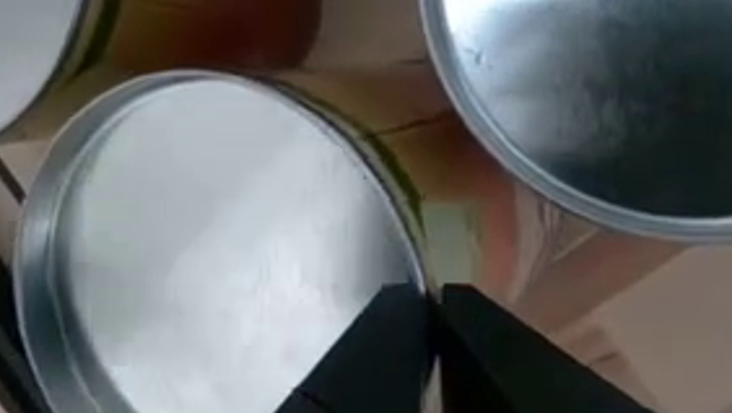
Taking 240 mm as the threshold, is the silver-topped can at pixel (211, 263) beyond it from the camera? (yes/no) No
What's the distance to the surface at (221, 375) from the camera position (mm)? ~126 mm
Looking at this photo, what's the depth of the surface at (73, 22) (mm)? ~122 mm
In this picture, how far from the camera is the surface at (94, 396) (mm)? ~131 mm
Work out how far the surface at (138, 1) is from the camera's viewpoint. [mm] ~135 mm
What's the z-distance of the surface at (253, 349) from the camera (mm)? ~124 mm
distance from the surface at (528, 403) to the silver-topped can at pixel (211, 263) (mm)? ~63 mm
